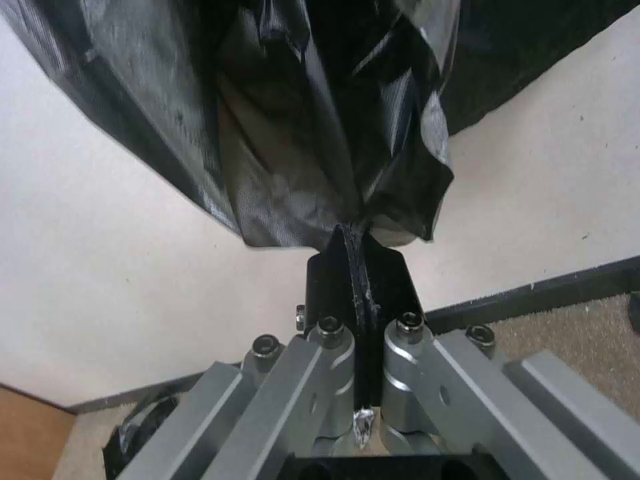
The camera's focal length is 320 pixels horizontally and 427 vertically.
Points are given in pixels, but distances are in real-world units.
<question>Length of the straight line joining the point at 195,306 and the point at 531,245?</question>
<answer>About 57 centimetres.</answer>
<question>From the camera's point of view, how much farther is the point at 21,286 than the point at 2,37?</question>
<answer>About 33 centimetres.</answer>
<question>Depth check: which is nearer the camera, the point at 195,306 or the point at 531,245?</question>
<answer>The point at 531,245.</answer>
